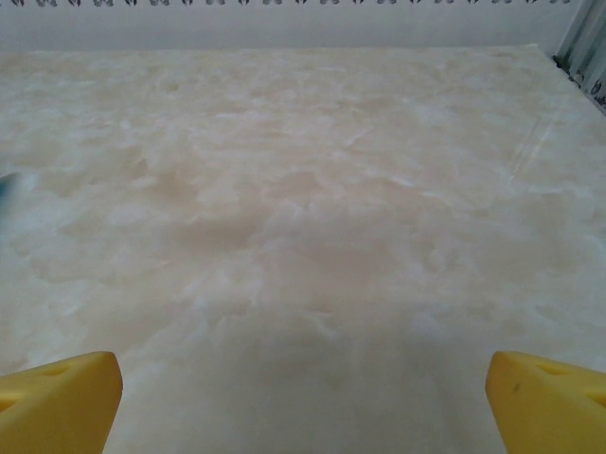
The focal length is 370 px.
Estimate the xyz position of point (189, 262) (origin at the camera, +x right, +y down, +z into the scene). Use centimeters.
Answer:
(-6.4, 1.8, 21.0)

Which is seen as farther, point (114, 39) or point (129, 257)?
point (114, 39)

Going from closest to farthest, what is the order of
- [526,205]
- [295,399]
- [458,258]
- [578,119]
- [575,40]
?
[295,399] → [458,258] → [526,205] → [578,119] → [575,40]

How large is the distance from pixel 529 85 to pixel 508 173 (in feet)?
0.459

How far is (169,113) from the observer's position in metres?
0.311

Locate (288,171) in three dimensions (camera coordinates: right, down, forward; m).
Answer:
(-0.010, -0.042, 0.261)

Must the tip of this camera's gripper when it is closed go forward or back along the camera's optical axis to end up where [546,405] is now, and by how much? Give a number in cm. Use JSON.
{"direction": "back", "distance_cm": 2.0}

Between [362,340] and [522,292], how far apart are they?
9.1cm

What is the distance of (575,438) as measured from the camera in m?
0.066

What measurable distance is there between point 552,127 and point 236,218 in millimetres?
261

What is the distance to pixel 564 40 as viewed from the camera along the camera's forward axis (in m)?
0.406

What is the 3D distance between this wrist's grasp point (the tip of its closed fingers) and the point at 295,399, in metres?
0.077

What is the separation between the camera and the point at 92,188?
0.824ft

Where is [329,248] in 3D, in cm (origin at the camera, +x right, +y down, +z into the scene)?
(1.5, 1.0, 21.5)

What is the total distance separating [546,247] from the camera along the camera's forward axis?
21.4cm

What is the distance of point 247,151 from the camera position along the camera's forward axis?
0.276 meters

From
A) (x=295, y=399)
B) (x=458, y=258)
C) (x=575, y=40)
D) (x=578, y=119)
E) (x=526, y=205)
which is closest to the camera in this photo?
(x=295, y=399)

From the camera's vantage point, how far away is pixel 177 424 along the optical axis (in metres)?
0.154

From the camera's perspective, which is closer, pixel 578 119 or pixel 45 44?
pixel 578 119

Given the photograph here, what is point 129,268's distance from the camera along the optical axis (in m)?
0.207

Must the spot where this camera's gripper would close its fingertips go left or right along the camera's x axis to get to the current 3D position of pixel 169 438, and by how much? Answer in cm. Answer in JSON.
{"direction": "left", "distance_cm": 5.5}

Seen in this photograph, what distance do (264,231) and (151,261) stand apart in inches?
2.61

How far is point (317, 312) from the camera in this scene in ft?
0.617

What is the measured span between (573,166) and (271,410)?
0.261 meters

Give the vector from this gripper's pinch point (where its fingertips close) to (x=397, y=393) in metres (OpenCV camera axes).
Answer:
(0.040, 0.036, 0.068)

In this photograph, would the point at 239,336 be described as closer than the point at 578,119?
Yes

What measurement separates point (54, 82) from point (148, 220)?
22.9 centimetres
